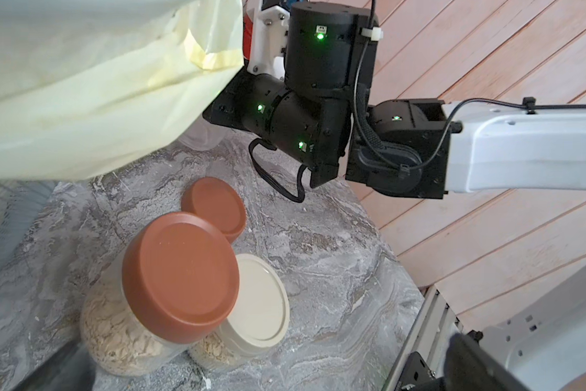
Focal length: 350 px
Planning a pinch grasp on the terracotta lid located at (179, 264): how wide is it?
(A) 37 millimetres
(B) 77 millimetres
B
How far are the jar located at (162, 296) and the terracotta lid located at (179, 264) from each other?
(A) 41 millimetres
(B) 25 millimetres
B
